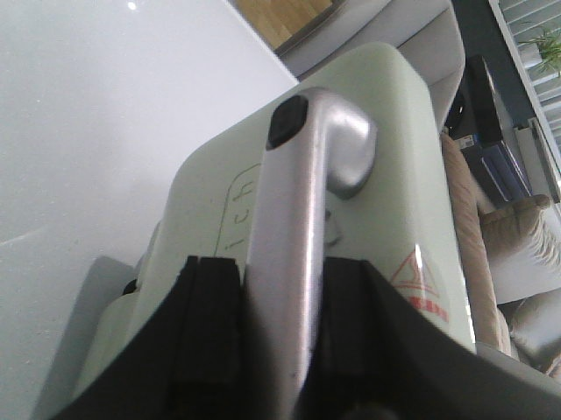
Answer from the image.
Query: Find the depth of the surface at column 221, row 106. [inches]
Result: Somewhere near 18.5in.
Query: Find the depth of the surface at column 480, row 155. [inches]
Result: Somewhere near 72.2in.
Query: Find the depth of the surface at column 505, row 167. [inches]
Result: Somewhere near 73.8in.
